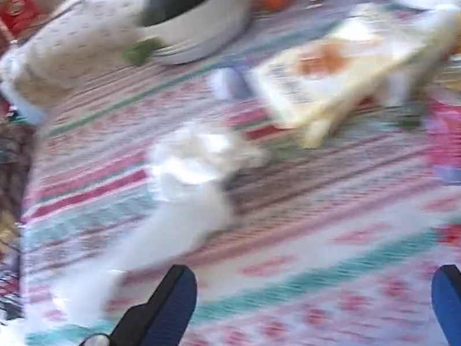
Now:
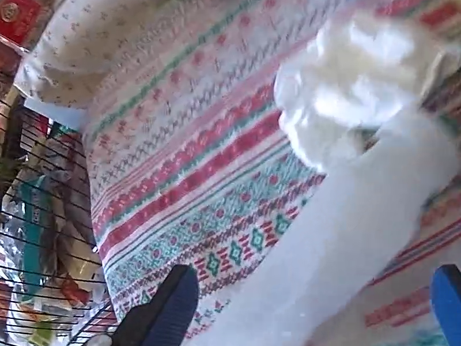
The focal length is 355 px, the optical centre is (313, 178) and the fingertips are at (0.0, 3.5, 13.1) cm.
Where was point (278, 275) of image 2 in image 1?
[114, 252]
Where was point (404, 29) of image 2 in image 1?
[230, 136]
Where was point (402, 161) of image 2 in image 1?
[197, 207]
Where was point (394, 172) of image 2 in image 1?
[191, 212]
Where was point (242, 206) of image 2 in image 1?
[123, 214]
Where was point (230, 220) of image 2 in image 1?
[113, 220]
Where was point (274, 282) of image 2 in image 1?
[111, 255]
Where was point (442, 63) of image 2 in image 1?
[248, 159]
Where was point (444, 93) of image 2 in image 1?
[252, 176]
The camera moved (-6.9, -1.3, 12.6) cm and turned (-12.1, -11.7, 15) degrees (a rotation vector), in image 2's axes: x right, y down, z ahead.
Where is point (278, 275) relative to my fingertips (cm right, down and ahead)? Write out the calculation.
Match in image 1: (114, 252)
Lens distortion: too large to triangulate
Estimated depth ≈ 14.1 cm
Right of the camera = (x - centre x) * depth / focal length = (278 - 313) * 14.1 / 355 = -1.4 cm
Down from the camera = (y - centre y) * depth / focal length = (275 - 178) * 14.1 / 355 = 3.9 cm
Offset = (right, down, depth) - fingertips = (-1.4, 3.9, 14.1) - (0.0, 3.5, 13.1) = (-1.4, 0.4, 1.0) cm
Between the fingers? maybe
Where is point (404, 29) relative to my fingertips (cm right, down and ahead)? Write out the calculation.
Match in image 1: (230, 136)
Lens distortion: too large to triangulate
Estimated depth ≈ 15.9 cm
Right of the camera ≈ 4.5 cm
Down from the camera ≈ -7.3 cm
Offset = (right, down, depth) - fingertips = (4.5, -7.3, 15.9) - (0.0, 3.5, 13.1) = (4.5, -10.8, 2.8) cm
Between the fingers? no
